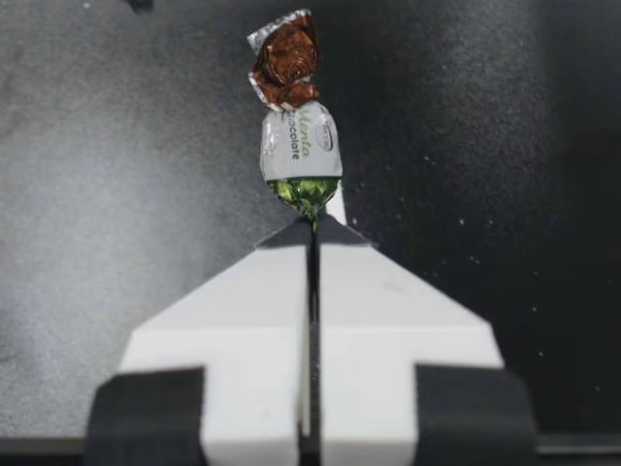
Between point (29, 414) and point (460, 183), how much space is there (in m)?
0.27

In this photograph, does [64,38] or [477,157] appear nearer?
[477,157]

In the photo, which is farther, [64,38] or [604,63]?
[64,38]

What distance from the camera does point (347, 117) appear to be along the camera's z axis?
0.34 metres

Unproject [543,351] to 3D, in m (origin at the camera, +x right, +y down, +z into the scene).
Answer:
(0.120, 0.056, 0.315)

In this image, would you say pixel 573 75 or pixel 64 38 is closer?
pixel 573 75

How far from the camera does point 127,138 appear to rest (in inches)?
14.22

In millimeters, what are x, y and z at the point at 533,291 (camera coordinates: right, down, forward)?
(117, 26, 319)

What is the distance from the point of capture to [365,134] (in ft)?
1.12

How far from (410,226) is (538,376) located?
100 mm

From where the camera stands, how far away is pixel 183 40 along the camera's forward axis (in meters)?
0.36

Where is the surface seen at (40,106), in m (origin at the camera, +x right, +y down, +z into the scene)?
(-0.161, -0.082, 0.372)

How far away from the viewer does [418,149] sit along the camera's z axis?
13.29 inches

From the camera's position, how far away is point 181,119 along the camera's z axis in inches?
14.10

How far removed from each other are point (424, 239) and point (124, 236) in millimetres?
169

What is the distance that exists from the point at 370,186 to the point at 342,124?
0.128 feet

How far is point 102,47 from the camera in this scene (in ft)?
1.22

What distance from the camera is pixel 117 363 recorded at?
34.4 centimetres

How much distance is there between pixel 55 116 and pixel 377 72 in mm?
193

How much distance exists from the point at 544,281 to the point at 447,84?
0.12m

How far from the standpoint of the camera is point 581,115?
32.8 centimetres
